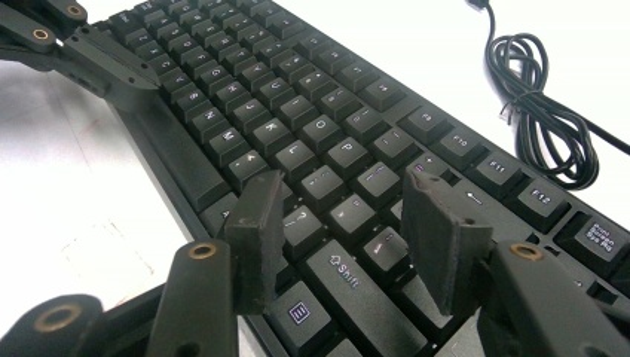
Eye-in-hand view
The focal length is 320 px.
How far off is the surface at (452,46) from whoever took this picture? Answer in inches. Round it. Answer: 9
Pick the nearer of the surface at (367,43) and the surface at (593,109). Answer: surface at (593,109)
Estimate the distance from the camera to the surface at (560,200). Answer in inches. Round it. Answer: 5
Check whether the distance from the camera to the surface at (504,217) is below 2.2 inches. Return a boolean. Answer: false
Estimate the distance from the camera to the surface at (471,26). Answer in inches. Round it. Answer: 9
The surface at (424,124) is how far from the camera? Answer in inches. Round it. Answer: 6
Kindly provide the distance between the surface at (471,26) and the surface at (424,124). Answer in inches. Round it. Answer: 5
